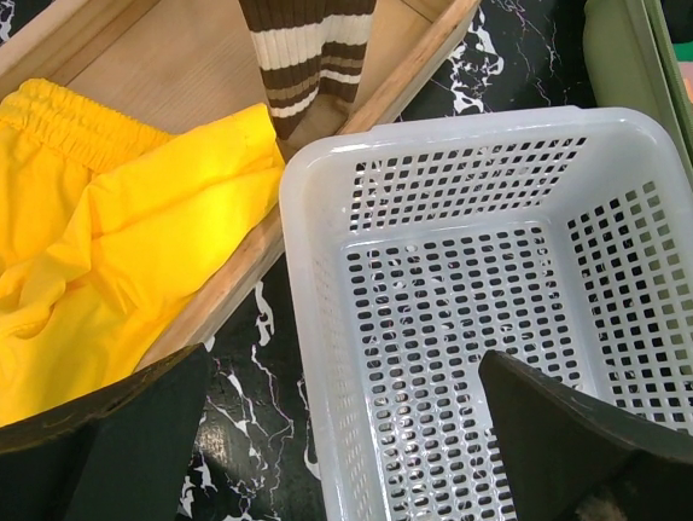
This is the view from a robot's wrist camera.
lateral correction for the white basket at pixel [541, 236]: Right.
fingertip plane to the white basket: 21.1 cm.
